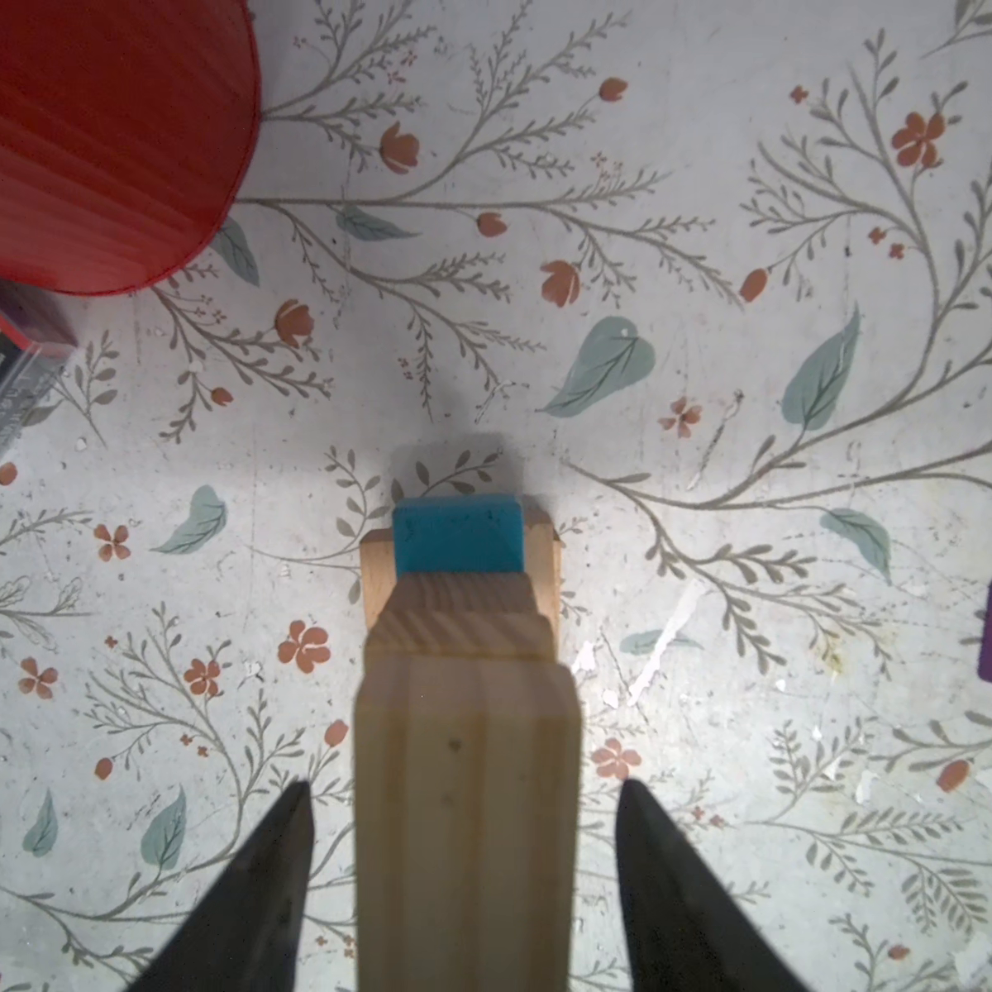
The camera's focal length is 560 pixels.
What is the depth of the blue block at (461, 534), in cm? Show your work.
True span ≈ 2.9 cm
Edges: (395, 537), (523, 532)
Span in the image = √((523 − 395)² + (537 − 532)²) = 128 px
Depth = focal length × true span ÷ span in the image = 560 × 2.9 ÷ 128 = 12.7 cm
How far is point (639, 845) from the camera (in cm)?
8.2
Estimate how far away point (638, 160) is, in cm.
15.0
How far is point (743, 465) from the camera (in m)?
0.161
